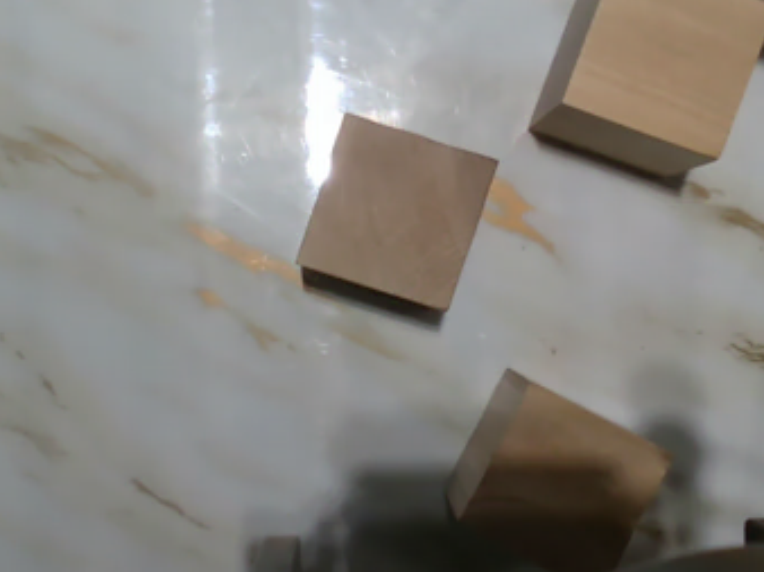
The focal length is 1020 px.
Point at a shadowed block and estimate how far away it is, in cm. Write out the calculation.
Position in the image: (557, 478)
Edges: (518, 553), (591, 413)
Span in the image = √((591 − 518)² + (553 − 413)²) = 158 px
Actual span ≈ 5.7 cm
Depth = focal length × actual span ÷ span in the image = 1020 × 5.7 ÷ 158 = 36.8 cm
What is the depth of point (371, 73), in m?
0.42
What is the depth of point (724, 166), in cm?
42.5
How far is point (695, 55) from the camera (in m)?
0.37
